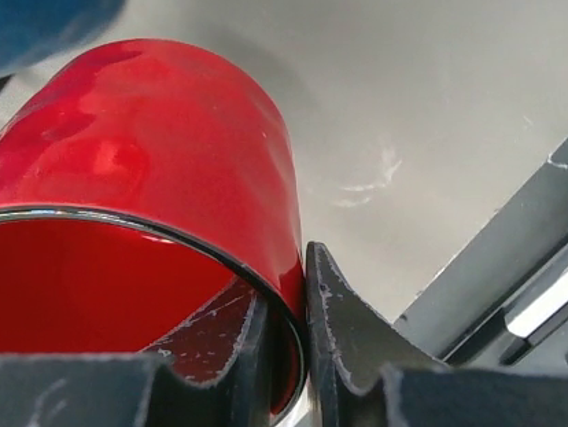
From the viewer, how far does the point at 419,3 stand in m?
0.20

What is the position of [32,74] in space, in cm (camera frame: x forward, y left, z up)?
(26.9, 12.6, 7.0)

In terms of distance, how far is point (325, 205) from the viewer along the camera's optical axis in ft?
0.82

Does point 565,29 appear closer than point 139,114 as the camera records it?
No

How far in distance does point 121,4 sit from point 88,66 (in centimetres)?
11.2

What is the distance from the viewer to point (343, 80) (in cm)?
22.2

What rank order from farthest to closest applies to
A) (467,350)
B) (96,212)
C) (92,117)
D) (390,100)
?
(467,350) > (390,100) > (92,117) > (96,212)

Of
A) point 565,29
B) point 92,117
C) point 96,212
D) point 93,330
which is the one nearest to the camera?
point 96,212

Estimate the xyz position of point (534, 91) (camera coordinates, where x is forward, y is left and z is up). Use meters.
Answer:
(0.200, -0.097, 0.047)

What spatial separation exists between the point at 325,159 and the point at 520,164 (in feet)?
0.27

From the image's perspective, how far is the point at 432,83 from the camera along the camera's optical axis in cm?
21.1

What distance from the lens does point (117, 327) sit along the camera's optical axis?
15.8 cm

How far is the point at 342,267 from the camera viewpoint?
0.864 ft

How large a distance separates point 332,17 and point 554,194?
0.12 meters

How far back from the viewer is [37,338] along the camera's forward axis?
14.6cm

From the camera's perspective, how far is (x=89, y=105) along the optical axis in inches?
4.78

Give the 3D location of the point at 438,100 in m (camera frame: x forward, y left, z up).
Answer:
(0.214, -0.063, 0.046)

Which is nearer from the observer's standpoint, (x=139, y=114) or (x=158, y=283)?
(x=139, y=114)

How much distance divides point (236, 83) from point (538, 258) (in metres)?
0.17

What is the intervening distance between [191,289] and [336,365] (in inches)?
3.88

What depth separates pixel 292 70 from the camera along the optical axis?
8.94 inches

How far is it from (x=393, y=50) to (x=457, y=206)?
73 mm

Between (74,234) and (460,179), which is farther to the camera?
(460,179)
